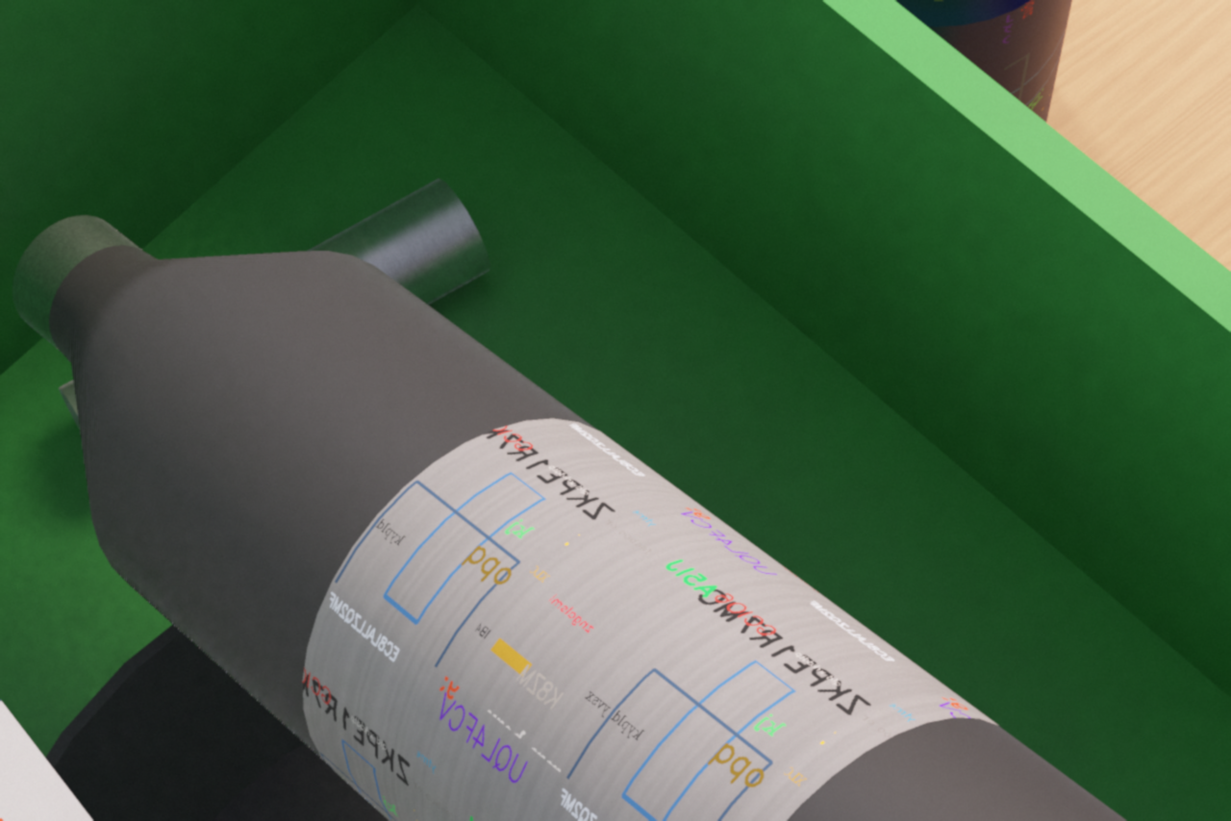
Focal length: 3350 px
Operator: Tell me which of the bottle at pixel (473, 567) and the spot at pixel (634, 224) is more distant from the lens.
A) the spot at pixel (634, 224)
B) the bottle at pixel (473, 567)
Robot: A
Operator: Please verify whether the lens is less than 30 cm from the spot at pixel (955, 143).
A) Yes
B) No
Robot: B
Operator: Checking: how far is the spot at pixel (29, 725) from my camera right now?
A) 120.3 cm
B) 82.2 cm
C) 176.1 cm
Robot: B
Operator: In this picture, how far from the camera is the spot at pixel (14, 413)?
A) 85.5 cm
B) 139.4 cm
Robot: A
